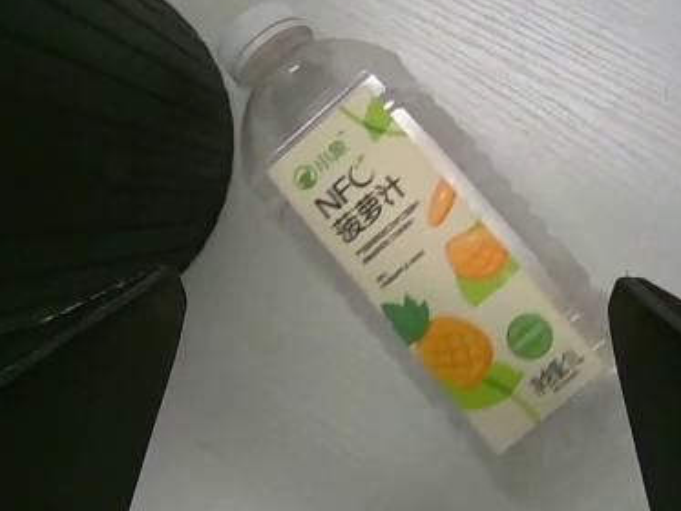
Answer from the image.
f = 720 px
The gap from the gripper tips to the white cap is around 191 mm.
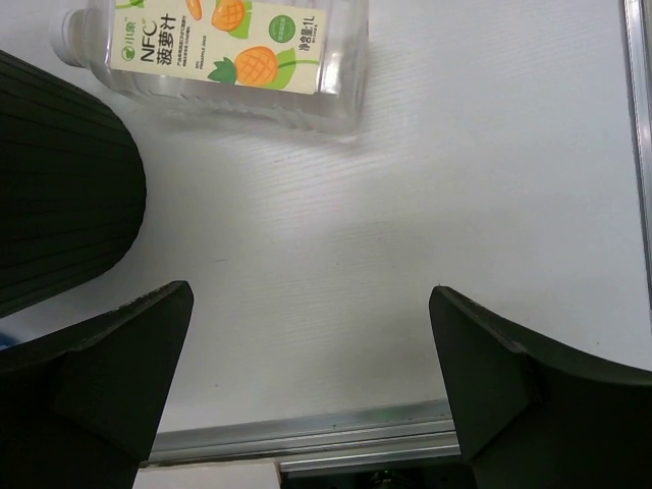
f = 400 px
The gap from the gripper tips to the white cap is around 286 mm.
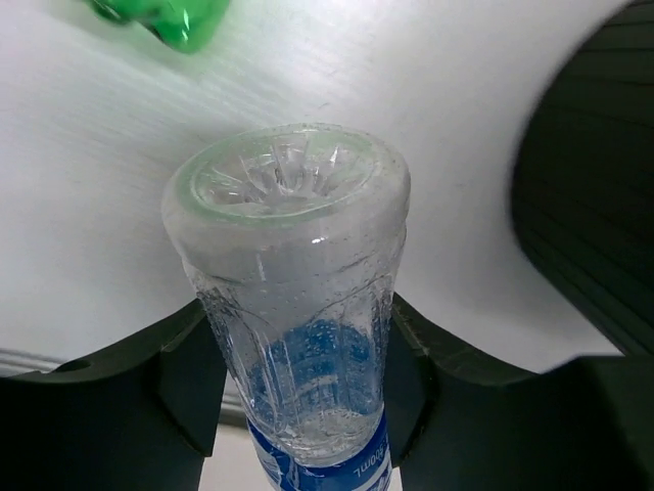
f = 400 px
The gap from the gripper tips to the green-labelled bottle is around 101 mm.
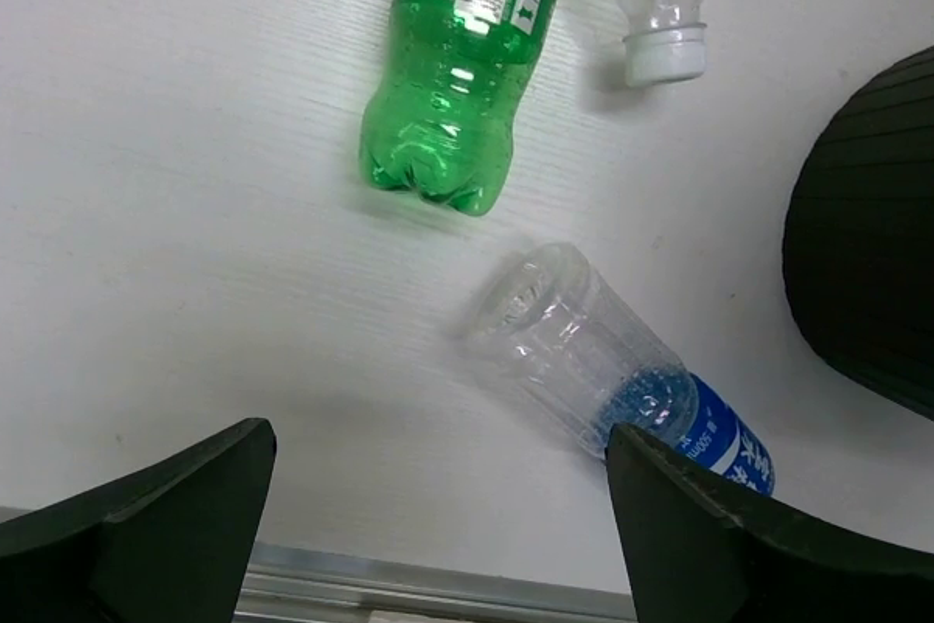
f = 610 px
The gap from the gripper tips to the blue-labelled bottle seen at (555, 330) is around 146 mm.
